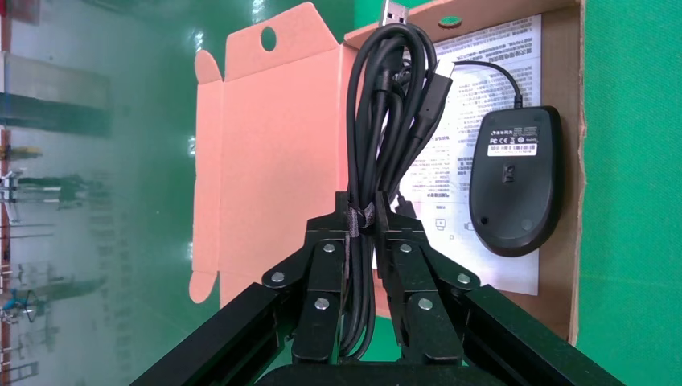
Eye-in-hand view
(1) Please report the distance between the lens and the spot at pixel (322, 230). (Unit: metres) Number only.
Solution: 0.138
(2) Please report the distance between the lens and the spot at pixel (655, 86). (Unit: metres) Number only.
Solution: 0.202
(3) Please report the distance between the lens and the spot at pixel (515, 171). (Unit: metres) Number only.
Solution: 0.225
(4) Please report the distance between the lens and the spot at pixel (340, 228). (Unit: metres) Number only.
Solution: 0.139
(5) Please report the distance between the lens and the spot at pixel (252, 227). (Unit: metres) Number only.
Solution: 0.405
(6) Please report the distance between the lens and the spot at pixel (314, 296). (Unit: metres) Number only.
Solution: 0.098
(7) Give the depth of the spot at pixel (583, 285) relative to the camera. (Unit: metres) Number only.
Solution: 0.226
